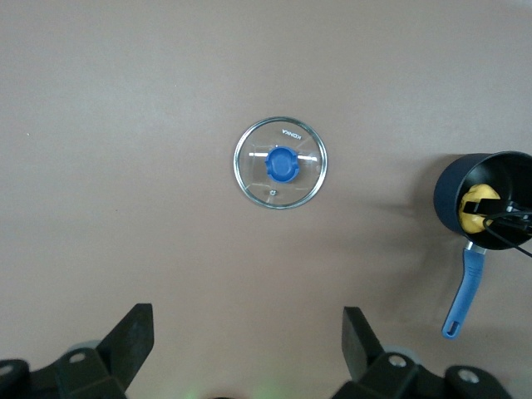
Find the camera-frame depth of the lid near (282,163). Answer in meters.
0.545

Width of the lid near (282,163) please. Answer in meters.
0.173

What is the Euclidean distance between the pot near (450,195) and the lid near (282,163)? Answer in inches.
11.9

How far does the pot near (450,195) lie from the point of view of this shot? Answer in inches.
22.0

